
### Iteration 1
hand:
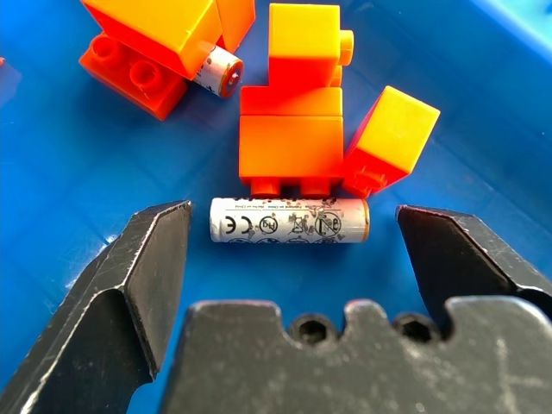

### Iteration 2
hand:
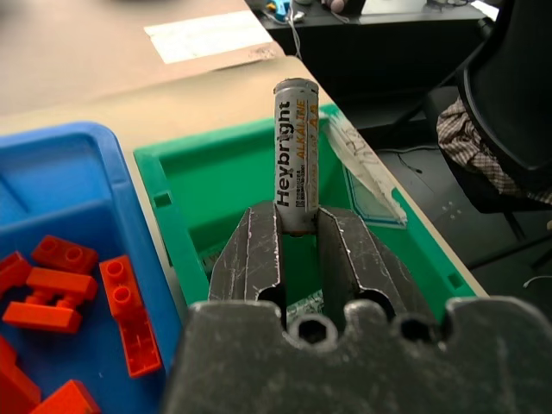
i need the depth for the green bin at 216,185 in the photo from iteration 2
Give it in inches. Roughly 8 inches from the viewpoint.
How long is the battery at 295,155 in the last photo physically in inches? Around 2 inches, longest side.
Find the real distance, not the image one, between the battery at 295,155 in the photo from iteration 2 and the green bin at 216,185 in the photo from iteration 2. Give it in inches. Around 4 inches, point to point.
